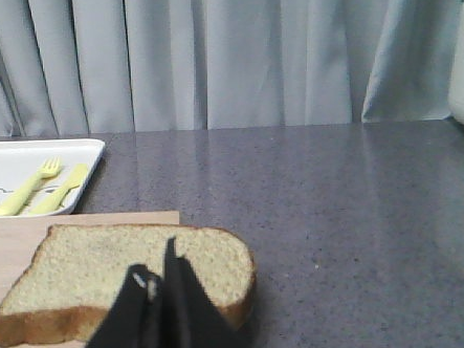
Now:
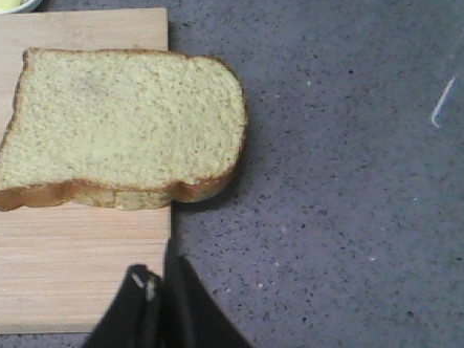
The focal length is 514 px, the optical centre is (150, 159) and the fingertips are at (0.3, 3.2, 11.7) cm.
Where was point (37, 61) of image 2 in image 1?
[60, 232]
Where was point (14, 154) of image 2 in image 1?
[24, 290]
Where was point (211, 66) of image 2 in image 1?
[218, 234]
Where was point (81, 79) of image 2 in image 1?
[98, 241]
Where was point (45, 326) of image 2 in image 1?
out of view
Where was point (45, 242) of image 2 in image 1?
out of view
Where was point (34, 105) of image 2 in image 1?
[51, 258]
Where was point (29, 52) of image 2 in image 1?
[54, 226]
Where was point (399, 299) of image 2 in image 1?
out of view
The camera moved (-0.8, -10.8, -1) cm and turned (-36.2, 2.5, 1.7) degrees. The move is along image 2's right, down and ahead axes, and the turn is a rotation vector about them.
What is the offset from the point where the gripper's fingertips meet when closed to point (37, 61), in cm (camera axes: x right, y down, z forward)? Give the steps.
Match in image 1: (60, 232)
Lens distortion: small
Corrected for the turn = (60, 232) rotated by (36.2, -2.5, -1.7) degrees = (21, -113)
Shift in y = -113 − 61 = -174 px
Pixels from centre = -113 − 159 = -272 px
Depth = (focal length × move down − pixels from centre × move ahead) / shift = (514 × (-10.8) − (-272) × (-1)) / (-174) = (-5551.2 − 272) / (-174) = -5823.2 / (-174) = 33.5 cm
Right of the camera = (x − centre x) × depth / focal length = (37 − 150) × 33.5 / 514 = -7.4 cm
Down from the camera = (y − centre y) × depth / focal length = (61 − 159) × 33.5 / 514 = -6.4 cm
Offset = (right, down, depth) − fingertips = (-7.4, -6.4, 33.5) − (0.3, 3.2, 11.7) = (-7.7, -9.6, 21.8) cm
Would the fingertips close on that exact spot? no
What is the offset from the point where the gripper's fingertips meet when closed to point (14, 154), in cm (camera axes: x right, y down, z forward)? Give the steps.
Match in image 1: (24, 290)
Lens distortion: small
Corrected for the turn = (24, 290) rotated by (36.2, -2.5, -1.7) degrees = (-8, -44)
Shift in y = -44 − 154 = -198 px
Pixels from centre = -44 − 159 = -203 px
Depth = (focal length × move down − pixels from centre × move ahead) / shift = (514 × (-10.8) − (-203) × (-1)) / (-198) = (-5551.2 − 203) / (-198) = -5754.2 / (-198) = 29.1 cm
Right of the camera = (x − centre x) × depth / focal length = (14 − 150) × 29.1 / 514 = -7.7 cm
Down from the camera = (y − centre y) × depth / focal length = (154 − 159) × 29.1 / 514 = -0.3 cm
Offset = (right, down, depth) − fingertips = (-7.7, -0.3, 29.1) − (0.3, 3.2, 11.7) = (-8.0, -3.5, 17.4) cm
Would the fingertips close on that exact spot? no
